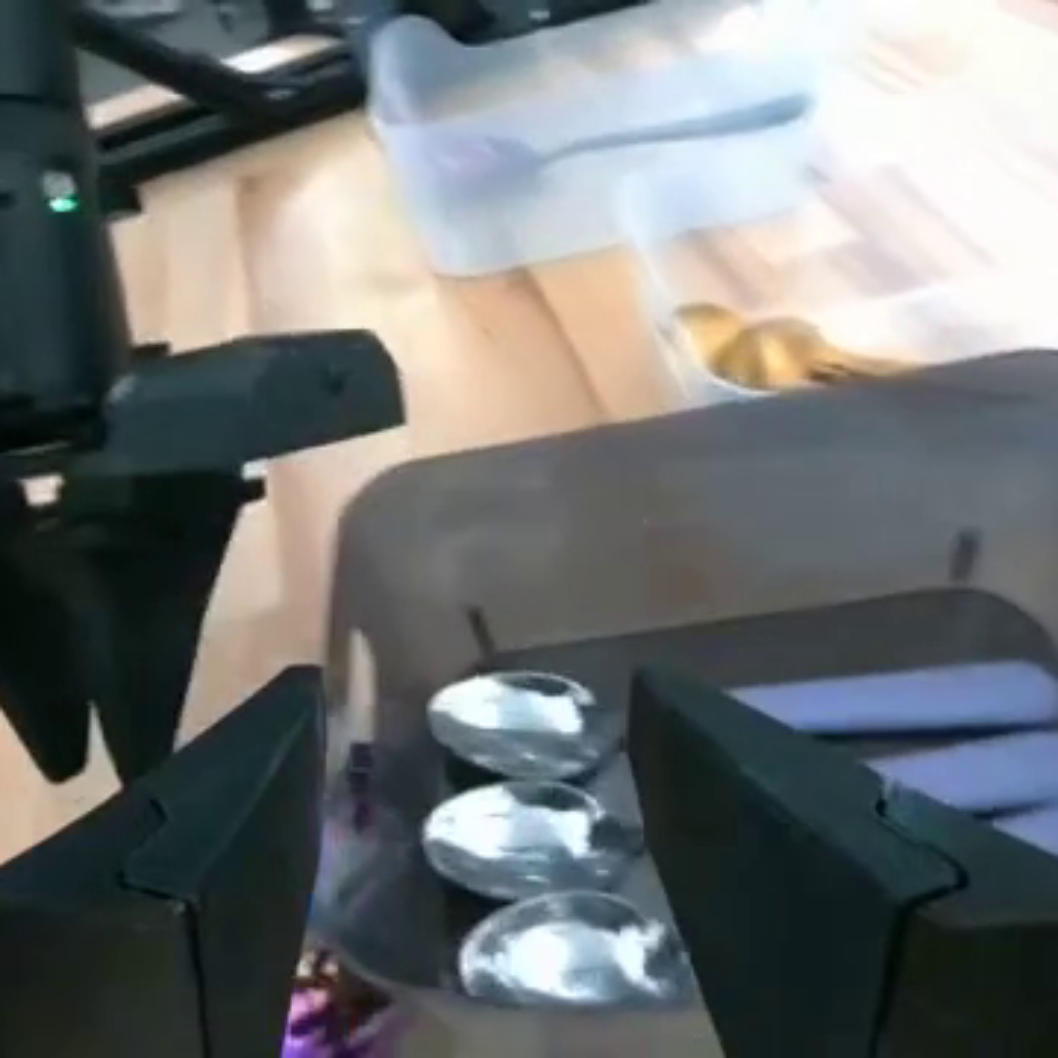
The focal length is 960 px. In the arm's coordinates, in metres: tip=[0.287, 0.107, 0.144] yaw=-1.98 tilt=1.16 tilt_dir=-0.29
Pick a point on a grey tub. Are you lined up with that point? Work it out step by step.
Grey tub: pixel (794, 545)
Going straight down, the gripper lands: below the image
Offset right in the image ≈ 0.070 m
Offset up in the image ≈ 0.126 m
Image right, in the arm's axes = (cos(yaw), sin(yaw)) = (cos(-1.98), sin(-1.98)) = (-0.398, -0.917)
Image up, in the arm's axes = (-sin(yaw), cos(yaw)) = (0.917, -0.398)
Move = offset right * image right + offset up * image up = 0.070 * (-0.398, -0.917) + 0.126 * (0.917, -0.398) = (0.088, -0.114) m
Goal = tip + move = (0.287, 0.107) + (0.088, -0.114) = (0.375, -0.007) m
Distance to move = sqrt(0.088^2 + (-0.114)^2) = 0.144 m
Lined up (within 0.02 m)? 0.144 >= 0.02, so no
